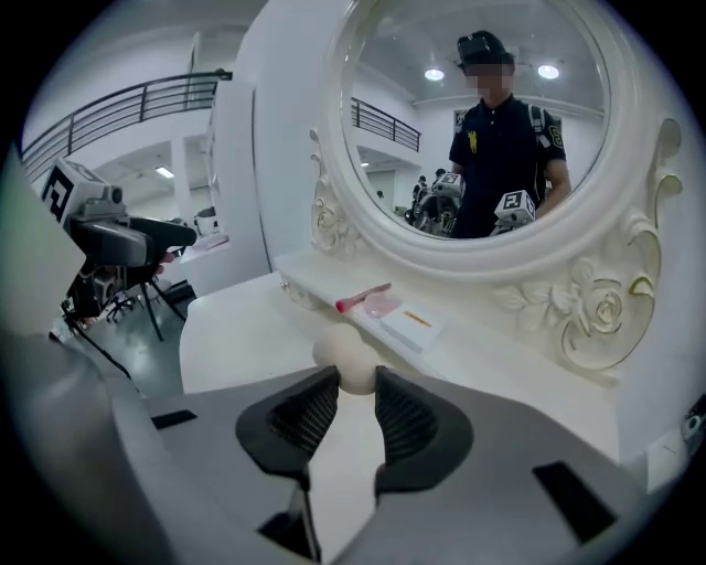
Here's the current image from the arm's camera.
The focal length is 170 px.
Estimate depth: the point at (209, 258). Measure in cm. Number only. 93
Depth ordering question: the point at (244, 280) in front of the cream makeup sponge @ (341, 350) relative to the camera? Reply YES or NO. NO
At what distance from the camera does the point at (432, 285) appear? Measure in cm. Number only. 26
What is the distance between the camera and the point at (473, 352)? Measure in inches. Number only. 7
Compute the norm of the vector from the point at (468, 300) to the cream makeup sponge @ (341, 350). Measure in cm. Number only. 20
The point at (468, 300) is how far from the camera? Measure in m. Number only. 0.22
